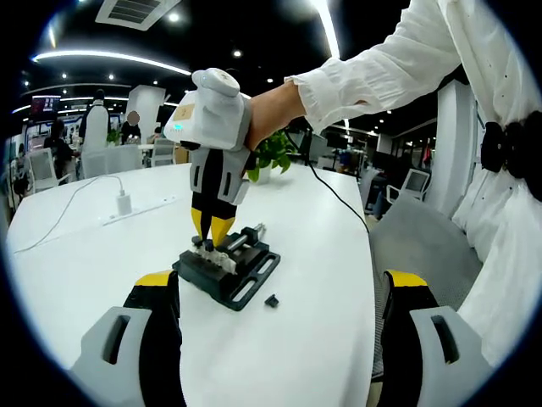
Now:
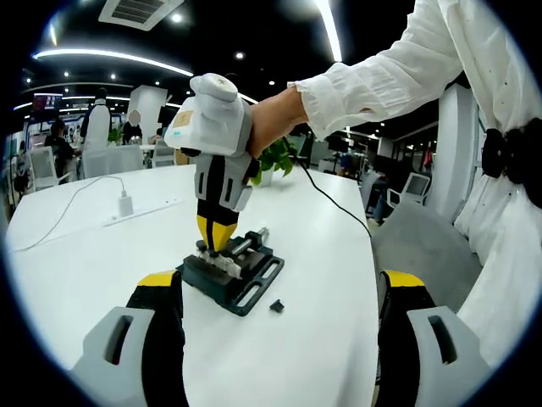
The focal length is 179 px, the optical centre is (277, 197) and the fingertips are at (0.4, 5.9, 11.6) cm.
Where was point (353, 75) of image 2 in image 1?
[347, 68]
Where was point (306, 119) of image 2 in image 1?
[304, 112]
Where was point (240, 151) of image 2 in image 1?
[239, 145]
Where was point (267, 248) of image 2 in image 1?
[263, 244]
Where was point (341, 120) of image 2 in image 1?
[337, 112]
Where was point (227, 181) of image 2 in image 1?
[225, 174]
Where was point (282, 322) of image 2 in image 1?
[278, 317]
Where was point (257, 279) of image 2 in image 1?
[252, 274]
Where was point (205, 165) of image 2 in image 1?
[201, 159]
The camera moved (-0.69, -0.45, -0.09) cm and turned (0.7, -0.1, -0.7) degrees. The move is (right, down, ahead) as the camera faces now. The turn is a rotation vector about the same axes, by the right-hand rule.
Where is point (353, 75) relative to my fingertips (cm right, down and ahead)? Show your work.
Same point in image 1: (347, 68)
Lens distortion: too large to triangulate
Estimated depth ≈ 15.3 cm
Right of the camera ≈ 8.5 cm
Down from the camera ≈ -13.7 cm
From the fingertips = (right, down, depth) - fingertips = (8.5, -13.7, 15.3) - (0.4, 5.9, 11.6) = (8.1, -19.6, 3.7) cm
Between the fingers? no
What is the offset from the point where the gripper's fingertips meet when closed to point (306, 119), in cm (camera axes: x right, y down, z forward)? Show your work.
Same point in image 1: (304, 112)
Lens distortion: small
With the camera's turn undone = (304, 112) rotated by (-0.7, 0.1, 0.7) degrees = (305, 115)
Shift in y = 115 - 119 = -4 px, too small to triangulate
Estimated depth ≈ 19.8 cm
Right of the camera ≈ 3.5 cm
Down from the camera ≈ -9.3 cm
From the fingertips = (right, down, depth) - fingertips = (3.5, -9.3, 19.8) - (0.4, 5.9, 11.6) = (3.1, -15.2, 8.2) cm
Between the fingers? no
